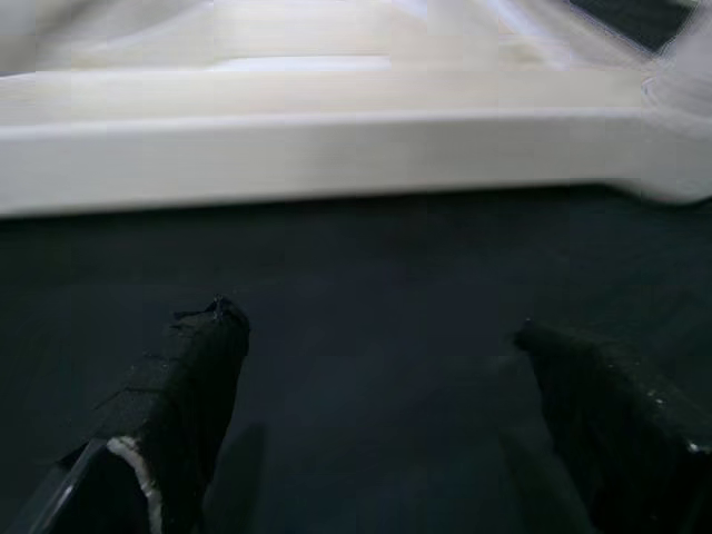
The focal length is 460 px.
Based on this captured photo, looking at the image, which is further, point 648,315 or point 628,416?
point 648,315

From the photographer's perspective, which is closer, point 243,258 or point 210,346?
point 210,346

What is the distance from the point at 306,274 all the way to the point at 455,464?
0.082 meters

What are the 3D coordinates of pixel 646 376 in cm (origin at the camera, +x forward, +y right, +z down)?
(7.1, 4.5, 1.7)

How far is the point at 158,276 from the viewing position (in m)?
0.164

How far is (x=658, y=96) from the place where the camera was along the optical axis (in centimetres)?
19.7

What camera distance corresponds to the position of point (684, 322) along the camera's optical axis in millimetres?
164

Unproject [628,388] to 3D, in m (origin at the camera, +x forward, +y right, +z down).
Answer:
(0.070, 0.042, 0.019)

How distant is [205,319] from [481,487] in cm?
8.4

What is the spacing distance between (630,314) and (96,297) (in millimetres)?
190

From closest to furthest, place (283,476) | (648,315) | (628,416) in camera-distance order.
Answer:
(628,416) → (283,476) → (648,315)

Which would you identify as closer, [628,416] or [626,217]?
[628,416]

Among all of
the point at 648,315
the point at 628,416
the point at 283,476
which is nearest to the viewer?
the point at 628,416

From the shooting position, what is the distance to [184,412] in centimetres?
7.0

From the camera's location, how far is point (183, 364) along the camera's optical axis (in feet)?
0.236

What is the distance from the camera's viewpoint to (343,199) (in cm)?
19.3

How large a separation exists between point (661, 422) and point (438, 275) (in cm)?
11.1

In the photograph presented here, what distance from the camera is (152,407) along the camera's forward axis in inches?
2.51

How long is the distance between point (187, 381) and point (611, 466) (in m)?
0.069

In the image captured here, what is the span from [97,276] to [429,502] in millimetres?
134

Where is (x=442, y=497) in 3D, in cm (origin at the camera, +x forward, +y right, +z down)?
(11.8, 2.1, 6.0)

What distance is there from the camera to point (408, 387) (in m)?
0.138

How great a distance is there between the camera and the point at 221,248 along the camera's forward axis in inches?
6.83
